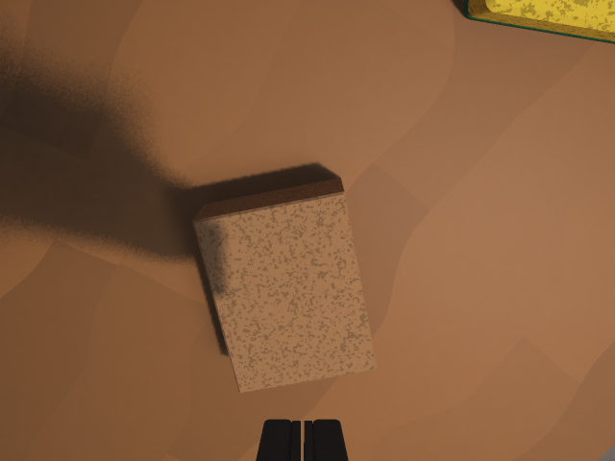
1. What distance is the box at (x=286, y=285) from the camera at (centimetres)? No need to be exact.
~18 cm
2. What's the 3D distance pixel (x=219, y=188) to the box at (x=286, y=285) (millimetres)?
~45 mm
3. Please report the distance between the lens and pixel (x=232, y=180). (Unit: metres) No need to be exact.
~0.20 m
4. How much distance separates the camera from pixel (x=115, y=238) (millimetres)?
~203 mm
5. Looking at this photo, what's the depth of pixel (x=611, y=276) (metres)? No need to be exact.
~0.21 m
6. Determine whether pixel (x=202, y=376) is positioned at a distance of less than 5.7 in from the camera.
no
